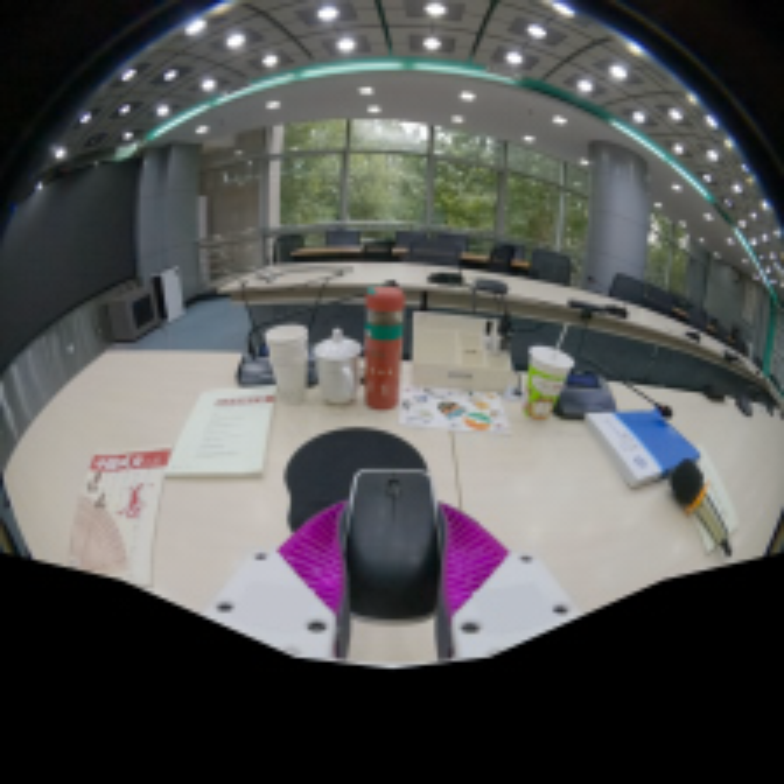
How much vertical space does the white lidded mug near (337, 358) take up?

12.7 cm

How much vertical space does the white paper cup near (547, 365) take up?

13.5 cm

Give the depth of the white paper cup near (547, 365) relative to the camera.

49.9 cm

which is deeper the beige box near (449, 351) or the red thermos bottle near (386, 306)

the beige box

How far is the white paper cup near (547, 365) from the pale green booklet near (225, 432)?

58.6 cm

